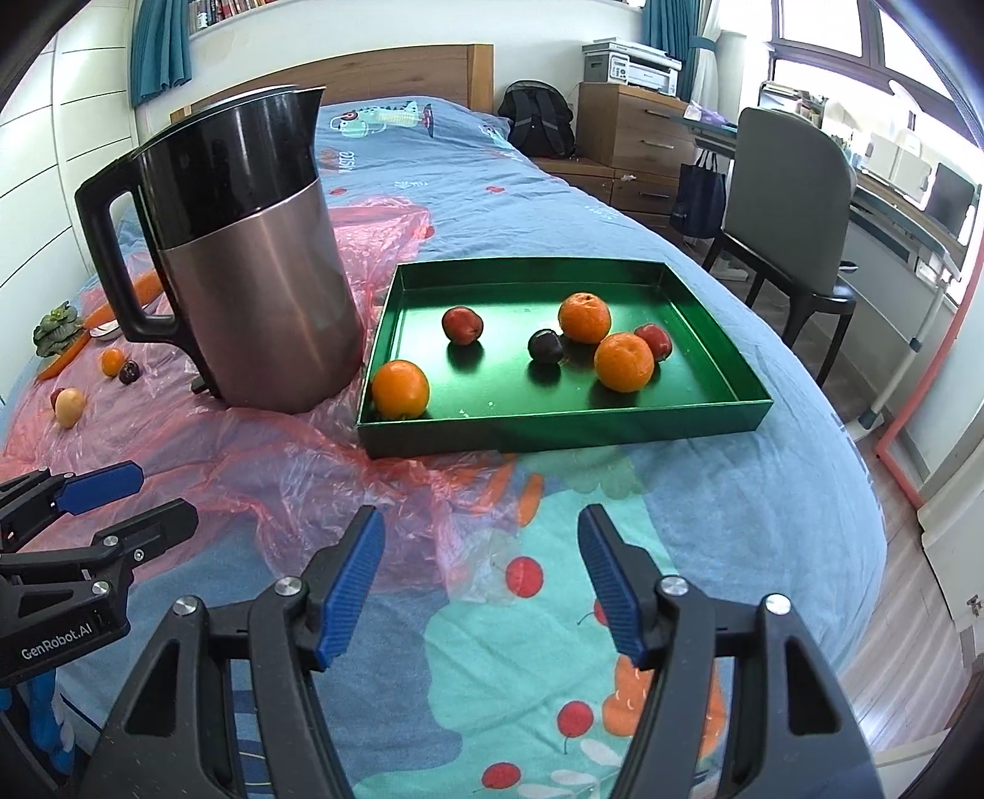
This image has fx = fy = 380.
> Turned a quarter turn counterclockwise, would the plum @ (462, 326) sit above the orange @ (623, 359) in the picture?
No.
> With the photo rotated by two full turns, is the orange @ (623, 359) to the right or left of the plum?
Right.
